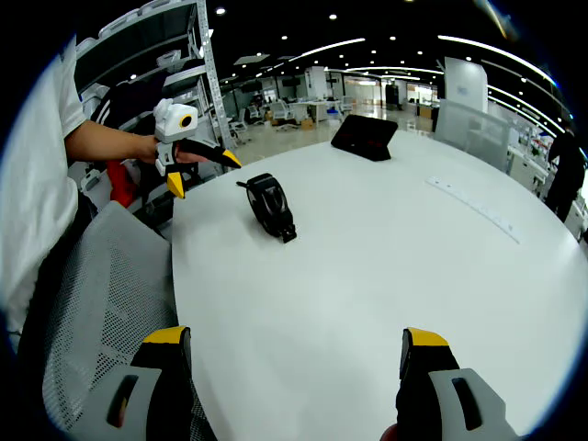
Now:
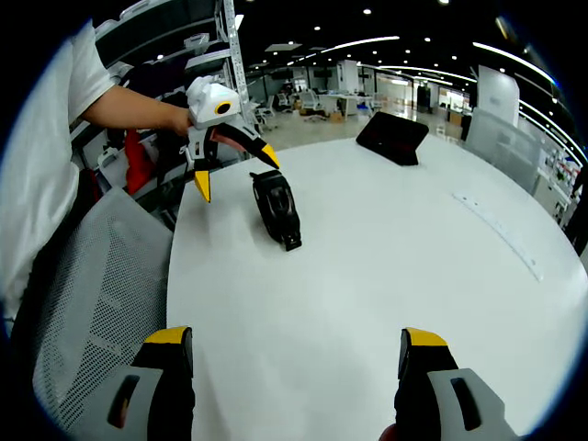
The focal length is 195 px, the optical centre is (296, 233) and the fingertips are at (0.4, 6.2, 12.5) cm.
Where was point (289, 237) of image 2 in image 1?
[285, 230]
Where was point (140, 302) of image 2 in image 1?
[147, 313]
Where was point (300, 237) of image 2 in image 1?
[295, 229]
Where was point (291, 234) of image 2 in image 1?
[286, 228]
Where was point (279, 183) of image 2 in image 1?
[272, 183]
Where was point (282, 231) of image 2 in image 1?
[278, 226]
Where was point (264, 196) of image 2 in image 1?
[259, 195]
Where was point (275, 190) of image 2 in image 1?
[269, 189]
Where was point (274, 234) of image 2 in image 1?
[270, 230]
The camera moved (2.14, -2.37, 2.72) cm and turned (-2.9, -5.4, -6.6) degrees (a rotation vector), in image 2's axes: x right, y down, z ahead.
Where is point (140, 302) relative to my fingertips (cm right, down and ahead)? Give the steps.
Same point in image 1: (147, 313)
Lens distortion: too large to triangulate
Estimated depth: about 19.5 cm
Right of the camera: about -22.1 cm
Down from the camera: about 9.8 cm
From the fingertips = (right, down, depth) - fingertips = (-22.1, 9.8, 19.5) - (0.4, 6.2, 12.5) = (-22.5, 3.6, 7.0) cm
Between the fingers? no
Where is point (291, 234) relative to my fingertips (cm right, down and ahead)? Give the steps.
Same point in image 1: (286, 228)
Lens distortion: small
Corrected for the turn = (286, 228) rotated by (2.9, 5.4, 6.6) degrees = (306, 218)
Disparity in y = 218 - 234 = -16 px
Pixels from centre = 218 - 233 = -15 px
Depth = (focal length * move down - pixels from centre * move ahead) / disparity = (195 * (-2.37) - (-15) * 2.72) / (-16) = (-462.15 - (-40.8)) / (-16) = -421.35 / (-16) = 26.3 cm
Right of the camera = (x - centre x) * depth / focal length = (291 - 296) * 26.3 / 195 = -0.7 cm
Down from the camera = (y - centre y) * depth / focal length = (234 - 233) * 26.3 / 195 = 0.1 cm
From the fingertips = (right, down, depth) - fingertips = (-0.7, 0.1, 26.3) - (0.4, 6.2, 12.5) = (-1.1, -6.1, 13.8) cm
Between the fingers? no
